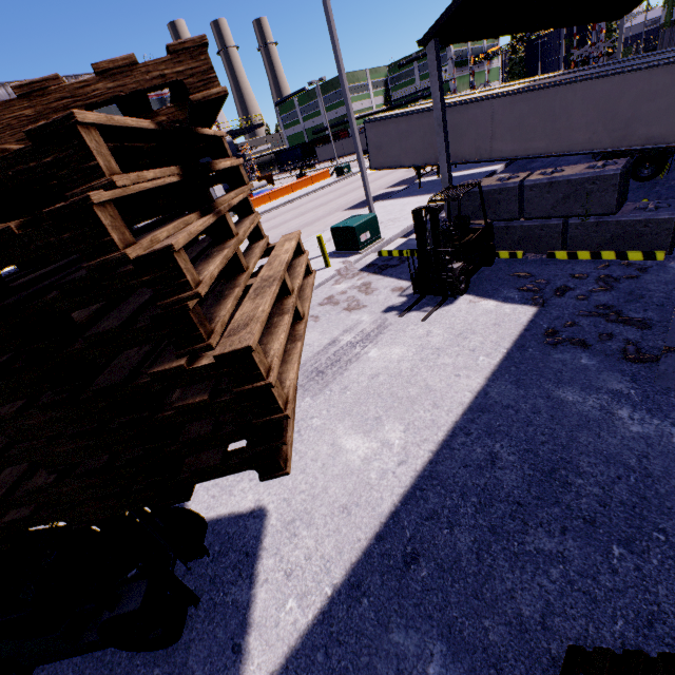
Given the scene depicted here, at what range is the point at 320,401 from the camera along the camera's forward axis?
6.33 meters

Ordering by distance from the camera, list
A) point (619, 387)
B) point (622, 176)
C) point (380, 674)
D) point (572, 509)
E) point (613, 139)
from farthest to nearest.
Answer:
point (613, 139)
point (622, 176)
point (619, 387)
point (572, 509)
point (380, 674)

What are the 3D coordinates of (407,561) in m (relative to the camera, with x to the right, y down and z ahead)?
(0.76, 2.42, 3.65)

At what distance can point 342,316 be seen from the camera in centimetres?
903

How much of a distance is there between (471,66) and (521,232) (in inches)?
2539

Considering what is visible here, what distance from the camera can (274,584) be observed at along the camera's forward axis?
12.5 feet

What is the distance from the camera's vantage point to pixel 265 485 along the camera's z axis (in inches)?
198

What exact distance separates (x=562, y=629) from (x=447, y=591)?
95 centimetres

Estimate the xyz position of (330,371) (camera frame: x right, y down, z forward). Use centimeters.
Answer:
(-14, 71, 704)

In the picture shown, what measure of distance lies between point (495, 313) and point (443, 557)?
16.7 ft

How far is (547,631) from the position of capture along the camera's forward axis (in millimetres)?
2900

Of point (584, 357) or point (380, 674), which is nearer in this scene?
point (380, 674)

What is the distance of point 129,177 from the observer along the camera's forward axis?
1.19 m

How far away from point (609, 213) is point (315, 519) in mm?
8796

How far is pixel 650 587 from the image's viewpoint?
295 cm

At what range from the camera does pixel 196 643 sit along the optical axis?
139 inches

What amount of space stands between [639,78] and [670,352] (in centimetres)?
1352

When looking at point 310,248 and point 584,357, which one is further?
point 310,248

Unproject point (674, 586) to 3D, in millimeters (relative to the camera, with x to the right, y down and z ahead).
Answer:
(2913, 2157, 2918)

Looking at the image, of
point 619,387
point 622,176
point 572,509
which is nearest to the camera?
point 572,509

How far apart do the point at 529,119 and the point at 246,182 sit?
17.5m

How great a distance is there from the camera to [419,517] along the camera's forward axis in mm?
4016

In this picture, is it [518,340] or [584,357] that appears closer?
[584,357]
